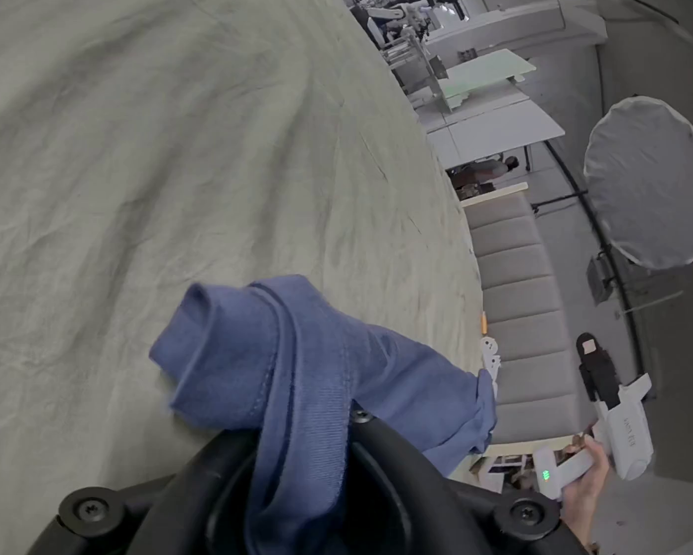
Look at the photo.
**From where the camera stands, is the surface at <514, 117> or the surface at <513, 215> closer?**
Weighing the surface at <514, 117> against the surface at <513, 215> for camera distance, the nearer is the surface at <513, 215>.

**how far away is the surface at <240, 63> from the camera in this shot
No need to be exact.**
The estimated depth of the surface at <240, 63> from the camera is 13 centimeters.

**Looking at this photo, what's the depth of the surface at <437, 294>? No need to be exact.**
The distance between the lens and the surface at <437, 294> is 39 centimeters.

**How far is the surface at <304, 390> from where the picture was taken? No need to be exact.**
The camera is separated from the surface at <304, 390> by 8 centimeters.

**How far is the surface at <279, 514> from me, looking through this camera? No need to be exact.**
The distance between the camera and the surface at <279, 514> comes out to 6 centimeters.

**Using depth, how far is the surface at <437, 294> from the surface at <513, 215>? No need to be exact.**
distance from the surface at <437, 294> to the surface at <513, 215> is roughly 112 centimeters

**Where along the depth axis is the surface at <522, 133>, counting from the camera? No need to be exact.**
The surface at <522, 133> lies at roughly 243 centimeters from the camera.

**what is distance between the surface at <279, 514> and the surface at <514, 117>
No need to be exact.**
The straight-line distance between the surface at <279, 514> and the surface at <514, 117> is 379 centimeters.

